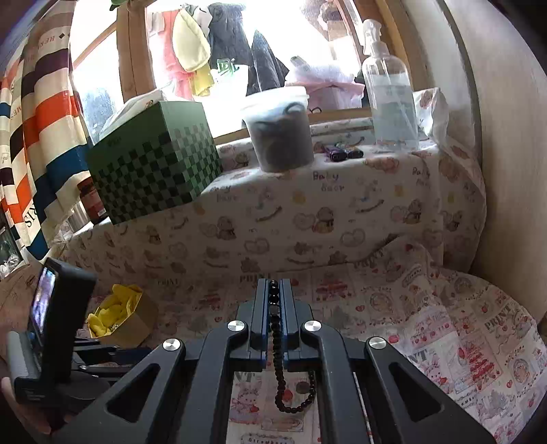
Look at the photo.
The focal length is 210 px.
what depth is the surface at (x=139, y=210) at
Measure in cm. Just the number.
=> 25.8
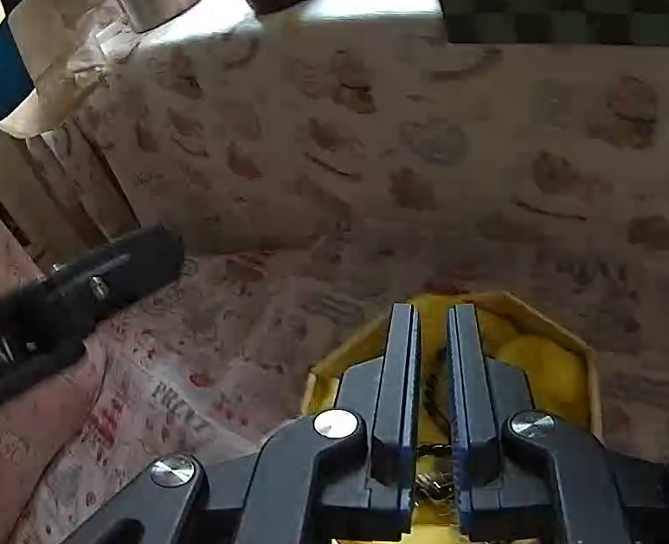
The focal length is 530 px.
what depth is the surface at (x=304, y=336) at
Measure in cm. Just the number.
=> 30.0
